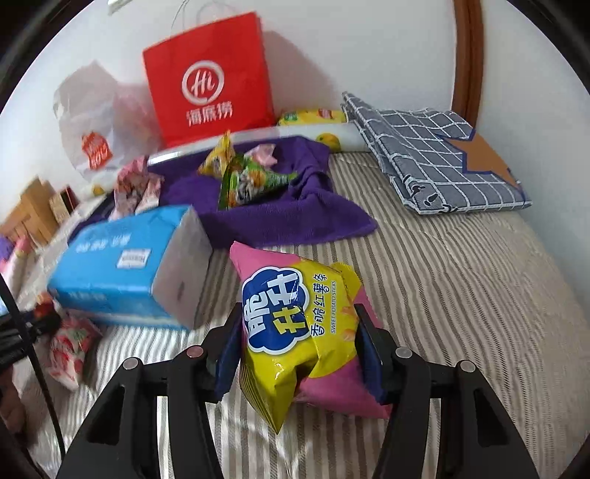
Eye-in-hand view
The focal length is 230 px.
Tell me how far into the scene the spot at 242,185 sits, measured from the camera. [cm] -> 22.2 cm.
What's the distance to the spot at 240,250 from the camera position (cm)? -> Looks like 12.1 cm.
How far into the scene is the spot at 478,253, counting from the camera (cm)? -> I'd say 17.5 cm.
Along the optical axis, what's the offset from the spot at 163,176 to the spot at 276,101 (cm)? -> Approximately 9.4 cm.
Measure how far the spot at 274,410 and the spot at 143,313 are from each other. [cm] -> Estimated: 10.4 cm.
How far away does the spot at 143,313 sit from the point where this was shot (cm)? -> That's 11.9 cm.
How much distance separates the camera from the spot at 274,410 (cm)? -> About 7.5 cm.
